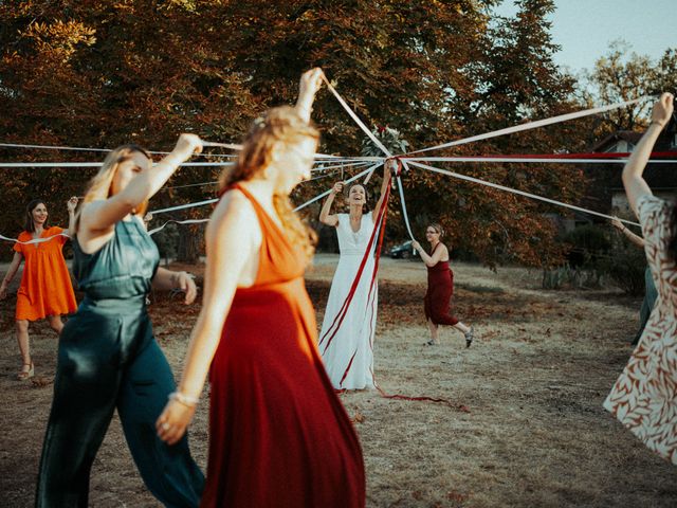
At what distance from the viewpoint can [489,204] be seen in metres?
13.6

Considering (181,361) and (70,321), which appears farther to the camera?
(181,361)

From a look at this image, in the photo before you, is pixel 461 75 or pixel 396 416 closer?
pixel 396 416

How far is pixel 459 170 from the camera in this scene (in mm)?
13438

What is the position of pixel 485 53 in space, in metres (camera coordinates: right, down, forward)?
(3.55, -4.86, 15.26)

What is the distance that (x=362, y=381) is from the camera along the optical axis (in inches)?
252

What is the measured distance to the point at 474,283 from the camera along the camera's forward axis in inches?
829

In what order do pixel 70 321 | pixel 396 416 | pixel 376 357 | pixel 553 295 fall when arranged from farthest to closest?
pixel 553 295 > pixel 376 357 > pixel 396 416 > pixel 70 321

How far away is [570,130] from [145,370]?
48.0 feet

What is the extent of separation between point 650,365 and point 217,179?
933 cm

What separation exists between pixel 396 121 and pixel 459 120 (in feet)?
11.0

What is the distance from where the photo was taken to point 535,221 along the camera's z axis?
542 inches

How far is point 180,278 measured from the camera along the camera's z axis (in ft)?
9.43

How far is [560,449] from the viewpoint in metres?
4.71

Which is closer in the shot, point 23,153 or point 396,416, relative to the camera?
point 396,416

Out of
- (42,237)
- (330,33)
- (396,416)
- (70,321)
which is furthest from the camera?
(330,33)

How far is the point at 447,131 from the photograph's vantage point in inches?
510

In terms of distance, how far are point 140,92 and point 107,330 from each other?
879 cm

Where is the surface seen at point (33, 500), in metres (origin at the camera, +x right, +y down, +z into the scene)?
(-1.78, 1.44, 3.68)

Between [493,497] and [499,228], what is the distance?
34.9ft

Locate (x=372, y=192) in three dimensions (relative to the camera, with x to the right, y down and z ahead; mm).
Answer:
(668, -1202, 12227)

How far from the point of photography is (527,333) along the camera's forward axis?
10.6m

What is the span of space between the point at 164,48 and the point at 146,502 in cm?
934
